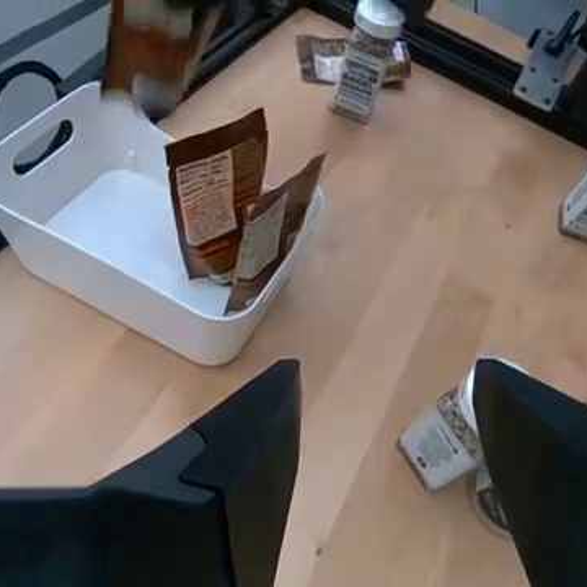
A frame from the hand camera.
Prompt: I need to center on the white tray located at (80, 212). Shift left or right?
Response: Left

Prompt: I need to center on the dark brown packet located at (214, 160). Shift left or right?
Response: Left

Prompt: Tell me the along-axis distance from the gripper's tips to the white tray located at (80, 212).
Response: 309 millimeters

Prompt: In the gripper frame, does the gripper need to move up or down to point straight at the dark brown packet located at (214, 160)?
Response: Up

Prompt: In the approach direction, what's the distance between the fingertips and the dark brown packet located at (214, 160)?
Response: 227 millimeters

